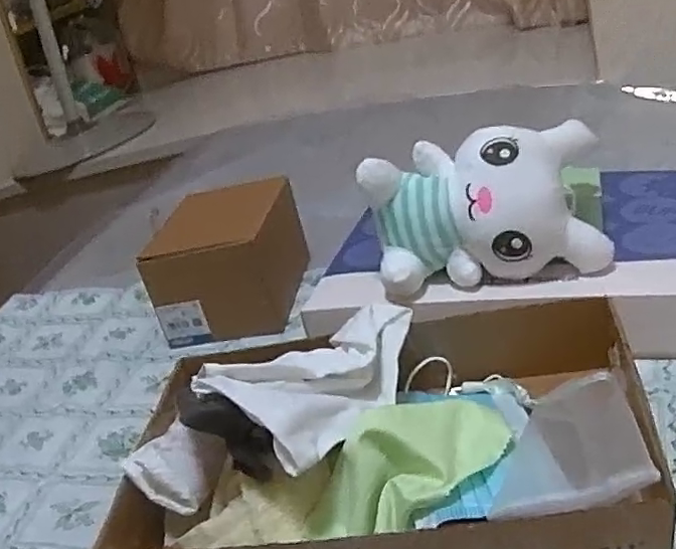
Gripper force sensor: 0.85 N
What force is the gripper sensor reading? 0.85 N
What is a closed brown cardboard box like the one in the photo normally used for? Storing or shipping things.
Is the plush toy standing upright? No, it's lying on its side.
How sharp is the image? The image is somewhat soft and grainy, but the main objects are easy to make out.
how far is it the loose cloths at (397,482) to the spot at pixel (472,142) 11.4 inches
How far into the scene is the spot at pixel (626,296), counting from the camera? 20.8 inches
